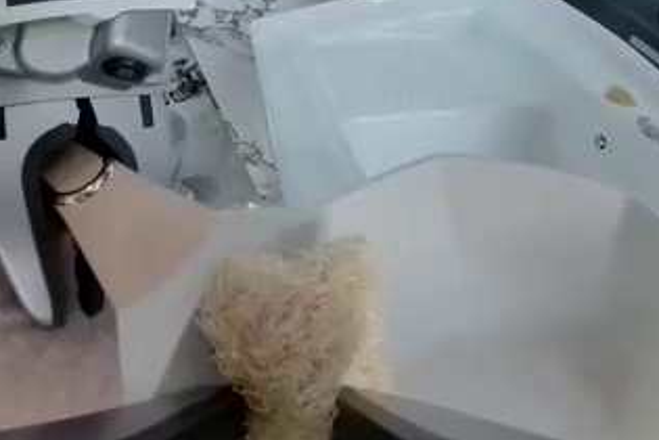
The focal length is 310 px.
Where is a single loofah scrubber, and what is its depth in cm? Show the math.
Position in the image: (289, 319)
Endpoints: (230, 384), (375, 360)
Size in the image = √((375 - 230)² + (384 - 360)²) = 147 px
Actual size ≈ 4.9 cm
Distance from the camera = focal length · actual size / size in the image = 310 · 4.9 / 147 = 10.3 cm
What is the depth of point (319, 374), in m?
0.095
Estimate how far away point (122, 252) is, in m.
0.109
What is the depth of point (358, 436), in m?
0.083
